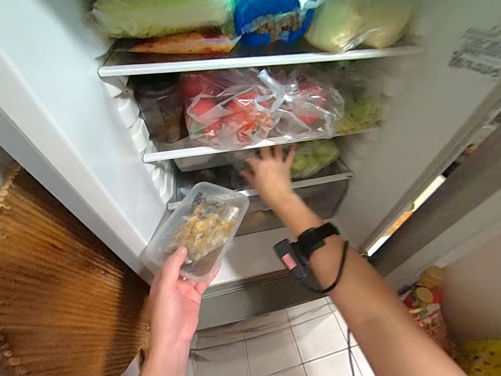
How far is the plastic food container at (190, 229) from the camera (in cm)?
35.8
